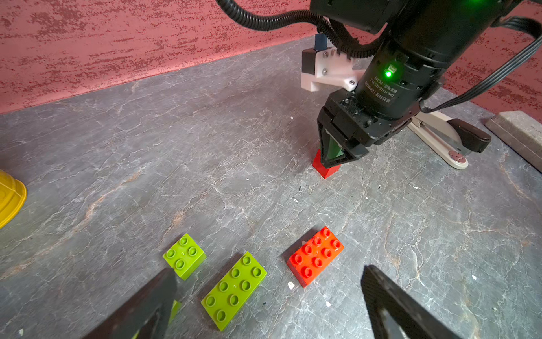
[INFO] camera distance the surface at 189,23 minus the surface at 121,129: 4.3in
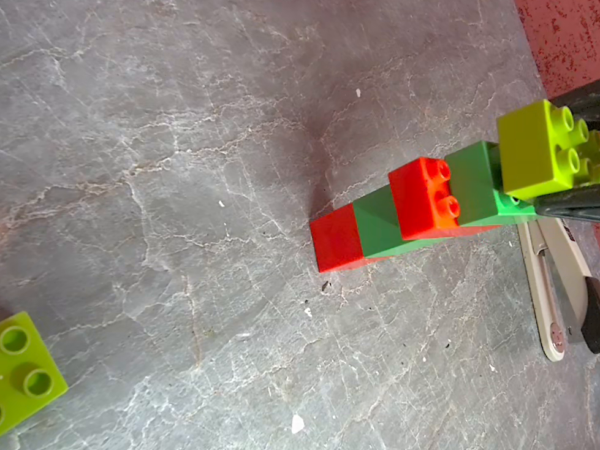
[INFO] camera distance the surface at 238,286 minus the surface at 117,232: 1.3in
